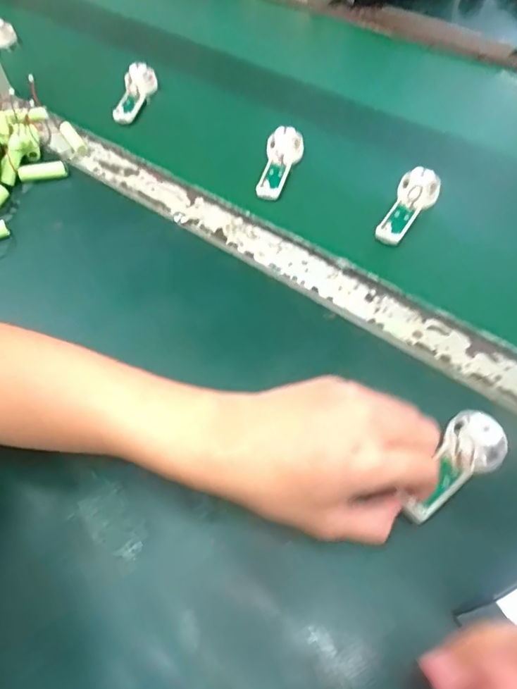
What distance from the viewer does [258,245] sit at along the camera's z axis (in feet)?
1.614

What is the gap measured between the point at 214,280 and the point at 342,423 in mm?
226

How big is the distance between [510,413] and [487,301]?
360mm

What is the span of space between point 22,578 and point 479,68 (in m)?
0.776

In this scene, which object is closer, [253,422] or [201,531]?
[253,422]

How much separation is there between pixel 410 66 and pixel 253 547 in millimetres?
695

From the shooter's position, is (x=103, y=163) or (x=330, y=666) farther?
(x=103, y=163)

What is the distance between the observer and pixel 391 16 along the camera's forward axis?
0.713 meters

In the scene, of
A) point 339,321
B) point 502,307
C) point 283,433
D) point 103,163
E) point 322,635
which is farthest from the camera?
point 502,307

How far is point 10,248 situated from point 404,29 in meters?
0.600

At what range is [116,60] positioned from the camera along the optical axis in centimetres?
81.6

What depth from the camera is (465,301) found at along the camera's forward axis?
72.0cm

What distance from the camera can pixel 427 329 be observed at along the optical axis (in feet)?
1.397

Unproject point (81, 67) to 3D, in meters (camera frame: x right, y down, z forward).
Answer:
(-0.286, -0.448, 0.819)

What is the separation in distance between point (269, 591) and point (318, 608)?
33 mm

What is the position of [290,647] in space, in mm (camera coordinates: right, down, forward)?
(20, 187, 313)

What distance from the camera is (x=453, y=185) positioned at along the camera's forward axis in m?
0.717

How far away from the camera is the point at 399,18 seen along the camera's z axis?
70.7 cm

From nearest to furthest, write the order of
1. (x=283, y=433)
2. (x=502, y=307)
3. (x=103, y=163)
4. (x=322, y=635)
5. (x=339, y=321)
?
1. (x=283, y=433)
2. (x=322, y=635)
3. (x=339, y=321)
4. (x=103, y=163)
5. (x=502, y=307)

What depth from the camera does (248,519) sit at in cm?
34.8

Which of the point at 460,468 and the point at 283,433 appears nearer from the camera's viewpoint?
the point at 283,433

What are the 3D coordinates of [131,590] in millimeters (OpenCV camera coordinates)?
(-84, 162, 335)

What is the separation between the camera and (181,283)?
463mm
